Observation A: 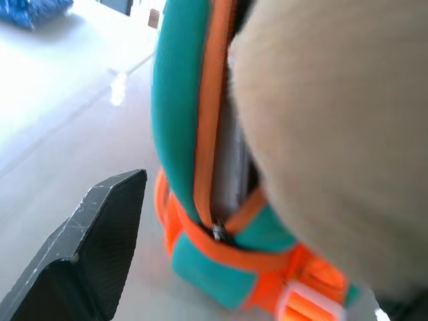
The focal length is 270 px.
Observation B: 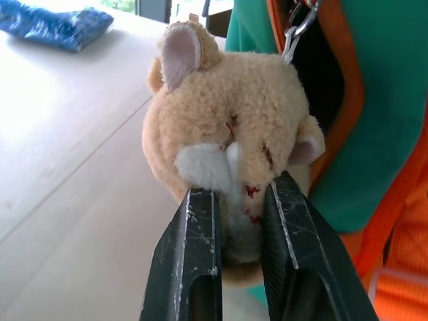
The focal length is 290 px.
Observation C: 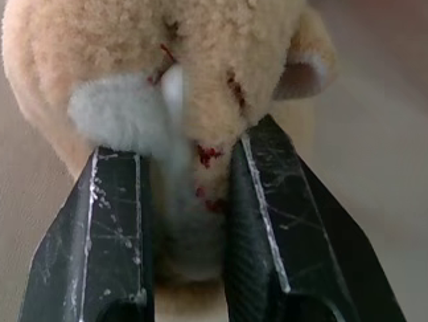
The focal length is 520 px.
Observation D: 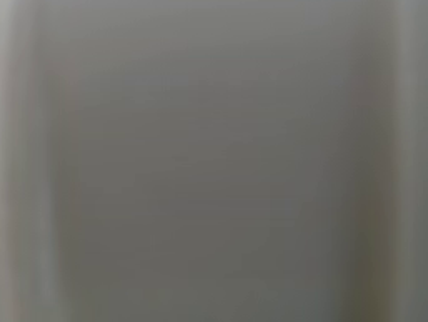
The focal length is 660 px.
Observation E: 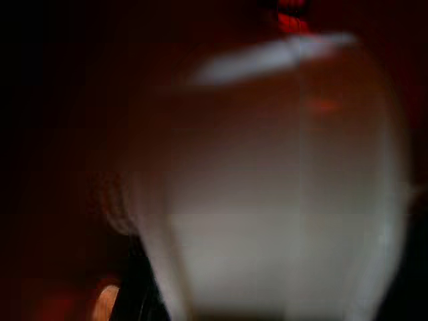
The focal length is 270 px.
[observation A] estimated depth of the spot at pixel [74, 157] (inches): 10.5
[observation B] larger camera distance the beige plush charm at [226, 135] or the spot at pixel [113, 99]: spot at pixel [113, 99]
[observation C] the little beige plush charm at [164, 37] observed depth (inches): 2.9
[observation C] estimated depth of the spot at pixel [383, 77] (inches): 5.8
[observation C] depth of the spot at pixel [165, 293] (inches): 3.6
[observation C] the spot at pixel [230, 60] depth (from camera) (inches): 2.9
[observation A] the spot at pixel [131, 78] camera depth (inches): 16.5
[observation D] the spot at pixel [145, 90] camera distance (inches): 2.0
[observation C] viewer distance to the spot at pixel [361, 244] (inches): 2.7
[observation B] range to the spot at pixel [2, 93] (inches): 13.2
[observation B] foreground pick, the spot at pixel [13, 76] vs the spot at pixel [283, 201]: spot at pixel [283, 201]
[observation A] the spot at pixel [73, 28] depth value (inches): 18.3
